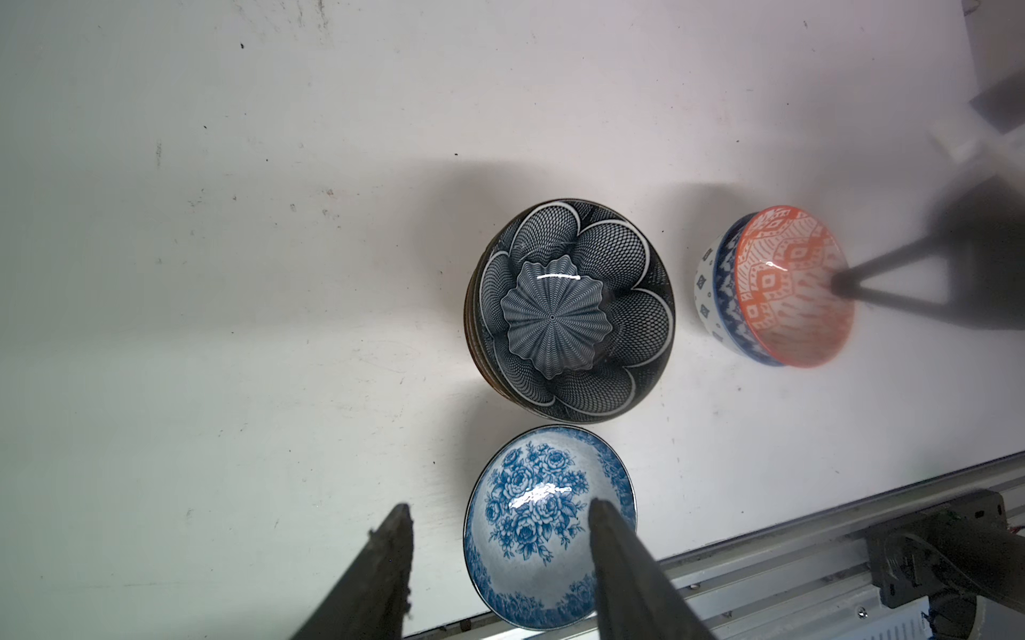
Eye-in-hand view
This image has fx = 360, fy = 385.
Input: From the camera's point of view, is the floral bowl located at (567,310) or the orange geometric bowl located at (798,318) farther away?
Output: the orange geometric bowl
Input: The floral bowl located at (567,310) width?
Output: roughly 0.114 m
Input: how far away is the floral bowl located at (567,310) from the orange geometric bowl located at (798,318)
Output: roughly 0.223 m
